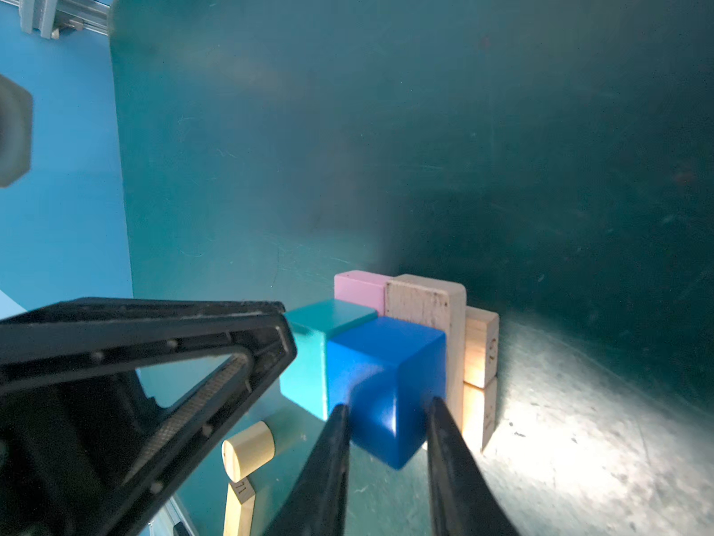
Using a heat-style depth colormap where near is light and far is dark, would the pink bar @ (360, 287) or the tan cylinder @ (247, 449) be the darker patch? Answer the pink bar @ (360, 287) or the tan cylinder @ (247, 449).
the tan cylinder
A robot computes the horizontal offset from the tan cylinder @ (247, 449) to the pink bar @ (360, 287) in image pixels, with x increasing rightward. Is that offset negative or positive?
positive
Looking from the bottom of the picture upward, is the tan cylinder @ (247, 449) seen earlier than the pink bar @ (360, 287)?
yes
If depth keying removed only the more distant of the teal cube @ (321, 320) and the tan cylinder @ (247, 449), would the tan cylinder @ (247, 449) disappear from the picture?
yes
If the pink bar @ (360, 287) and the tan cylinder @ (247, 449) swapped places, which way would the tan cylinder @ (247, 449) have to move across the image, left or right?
right
